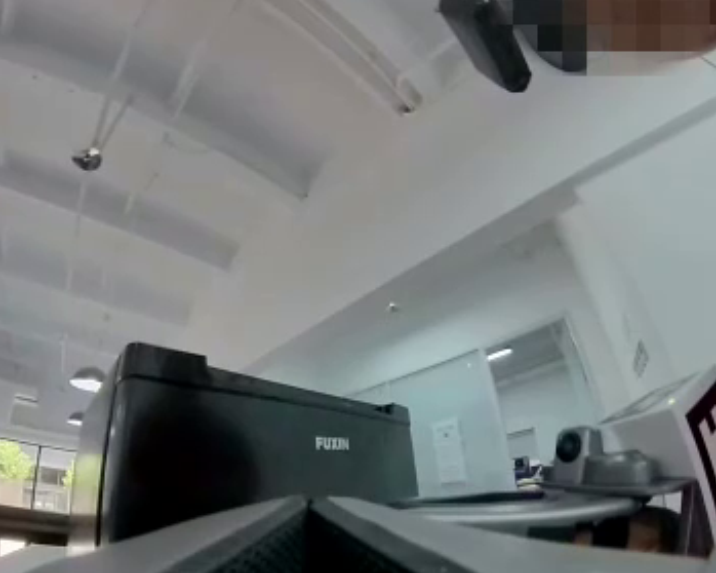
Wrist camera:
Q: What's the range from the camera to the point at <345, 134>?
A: ~264.2 cm
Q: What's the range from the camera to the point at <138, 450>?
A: ~15.8 cm
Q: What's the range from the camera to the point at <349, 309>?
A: ~204.6 cm
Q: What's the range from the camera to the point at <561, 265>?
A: ~312.8 cm
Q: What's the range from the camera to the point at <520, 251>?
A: ~345.5 cm
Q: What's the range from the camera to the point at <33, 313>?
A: ~320.9 cm
